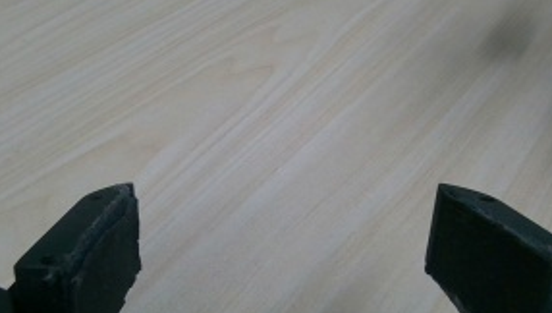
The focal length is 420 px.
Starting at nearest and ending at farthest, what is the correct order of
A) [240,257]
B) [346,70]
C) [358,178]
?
[240,257], [358,178], [346,70]

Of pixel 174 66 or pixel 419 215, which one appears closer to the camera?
pixel 419 215

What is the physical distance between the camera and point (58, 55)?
0.767 feet

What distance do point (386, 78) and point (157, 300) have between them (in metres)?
0.165

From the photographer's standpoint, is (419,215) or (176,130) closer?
(419,215)

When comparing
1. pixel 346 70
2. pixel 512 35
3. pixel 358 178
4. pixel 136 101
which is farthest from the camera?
pixel 512 35

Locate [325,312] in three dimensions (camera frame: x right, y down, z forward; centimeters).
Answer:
(1.8, 5.7, 15.1)

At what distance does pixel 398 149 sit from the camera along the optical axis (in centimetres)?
20.4

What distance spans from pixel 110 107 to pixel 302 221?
114 mm

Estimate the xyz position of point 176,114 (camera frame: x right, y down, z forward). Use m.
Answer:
(-0.050, -0.021, 0.209)

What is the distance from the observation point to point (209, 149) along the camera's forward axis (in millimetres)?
197

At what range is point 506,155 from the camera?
0.673 ft

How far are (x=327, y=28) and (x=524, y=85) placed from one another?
0.113 meters

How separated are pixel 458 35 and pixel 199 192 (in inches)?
7.33

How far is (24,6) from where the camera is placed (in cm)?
26.1

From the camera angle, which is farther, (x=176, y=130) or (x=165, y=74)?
(x=165, y=74)

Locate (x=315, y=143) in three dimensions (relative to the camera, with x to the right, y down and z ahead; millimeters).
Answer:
(18, -6, 203)

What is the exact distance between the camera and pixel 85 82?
0.221 meters

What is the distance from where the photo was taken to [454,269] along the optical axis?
92 millimetres

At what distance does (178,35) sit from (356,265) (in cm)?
16.9

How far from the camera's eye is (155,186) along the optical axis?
0.182 m

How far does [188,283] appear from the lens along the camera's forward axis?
6.10 inches

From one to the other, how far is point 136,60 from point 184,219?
4.26 inches
